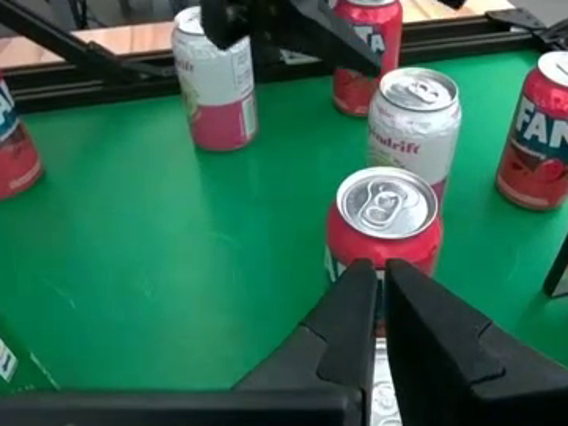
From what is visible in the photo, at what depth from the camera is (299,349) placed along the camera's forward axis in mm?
67

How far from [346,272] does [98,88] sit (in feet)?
1.742

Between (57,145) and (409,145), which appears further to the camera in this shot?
(57,145)

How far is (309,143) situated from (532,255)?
0.228 m

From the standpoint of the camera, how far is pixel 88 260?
1.352ft

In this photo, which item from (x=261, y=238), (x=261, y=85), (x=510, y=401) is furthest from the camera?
(x=261, y=85)

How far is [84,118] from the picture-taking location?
0.549 meters

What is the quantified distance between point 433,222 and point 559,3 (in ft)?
9.327

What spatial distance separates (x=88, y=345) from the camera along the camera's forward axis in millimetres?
360

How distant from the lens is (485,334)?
0.069 m

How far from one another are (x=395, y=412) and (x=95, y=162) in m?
0.392

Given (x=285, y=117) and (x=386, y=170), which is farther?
(x=285, y=117)

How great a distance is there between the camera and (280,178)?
467mm

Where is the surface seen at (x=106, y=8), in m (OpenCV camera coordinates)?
(-0.832, -0.967, 2.491)

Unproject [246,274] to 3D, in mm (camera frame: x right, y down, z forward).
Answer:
(-27, 46, 393)

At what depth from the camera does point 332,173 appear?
0.467 m

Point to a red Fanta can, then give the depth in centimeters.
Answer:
(551, 129), 36.2 centimeters

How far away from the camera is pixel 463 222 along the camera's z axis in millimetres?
417
